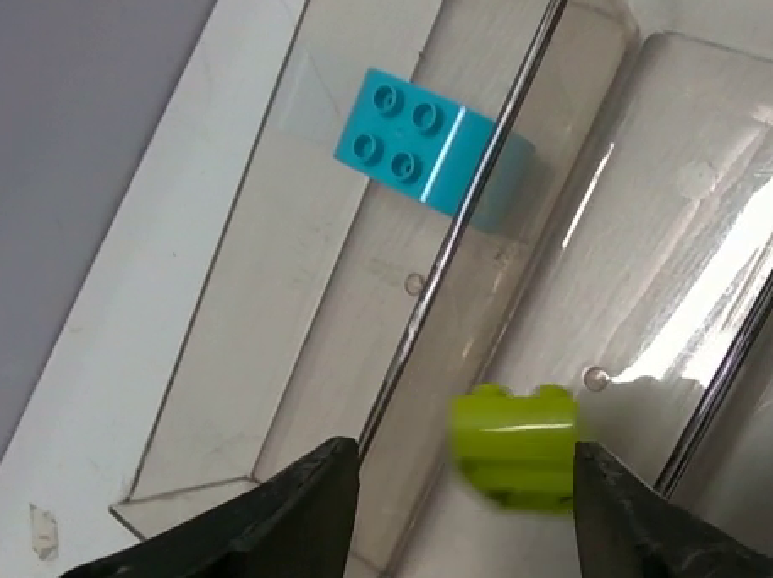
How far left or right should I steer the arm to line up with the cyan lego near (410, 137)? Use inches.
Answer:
0.8 inches left
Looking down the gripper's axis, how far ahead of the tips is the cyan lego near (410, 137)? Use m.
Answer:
0.108 metres
